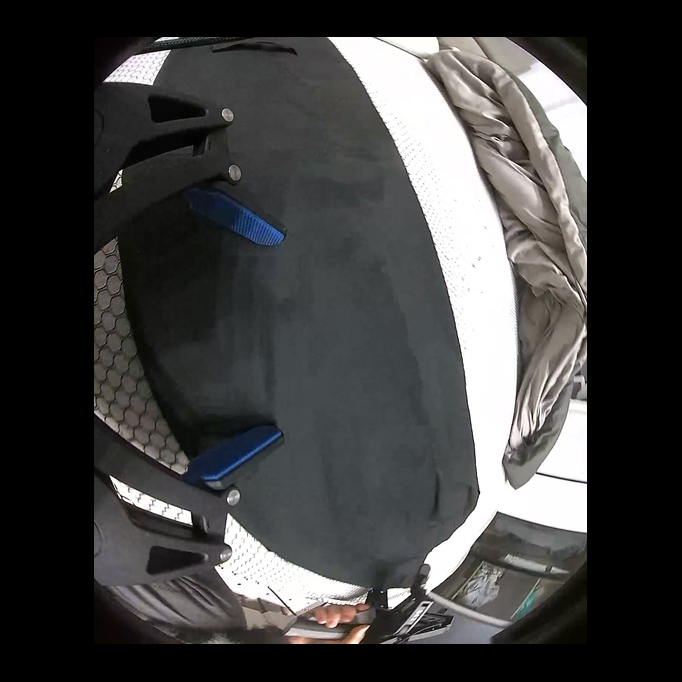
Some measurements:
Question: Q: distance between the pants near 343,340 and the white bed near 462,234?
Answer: It's about 32.7cm.

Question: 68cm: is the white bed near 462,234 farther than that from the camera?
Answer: no

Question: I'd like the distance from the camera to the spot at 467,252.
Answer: That's 35.7cm.

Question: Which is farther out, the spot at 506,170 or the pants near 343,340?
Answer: The spot at 506,170, it's more distant.

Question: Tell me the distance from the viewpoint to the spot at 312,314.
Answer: Its depth is about 15.3cm.

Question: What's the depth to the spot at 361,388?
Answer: That's 17.8cm.

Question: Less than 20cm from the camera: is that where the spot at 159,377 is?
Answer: yes

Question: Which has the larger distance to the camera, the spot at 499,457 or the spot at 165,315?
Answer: The spot at 499,457, it's more distant.

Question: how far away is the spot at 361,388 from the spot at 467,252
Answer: That's roughly 33.1cm.

